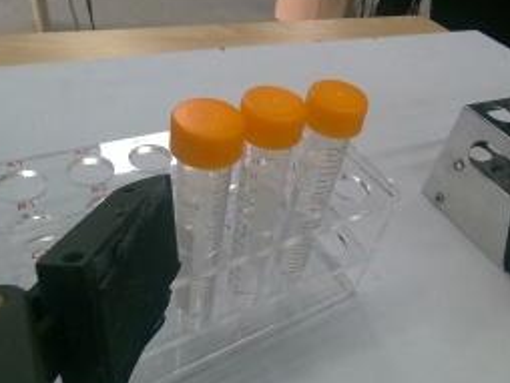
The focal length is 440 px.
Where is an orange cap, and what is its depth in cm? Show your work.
Location: (207, 123)
Edges: (171, 134), (241, 134)
Size in the image = 241 - 171 = 70 px
Physical size ~ 1.9 cm
Depth = focal length * physical size / size in the image = 440 * 1.9 / 70 = 11.9 cm
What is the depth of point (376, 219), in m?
0.285
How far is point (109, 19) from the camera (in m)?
1.957
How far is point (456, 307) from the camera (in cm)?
24.5
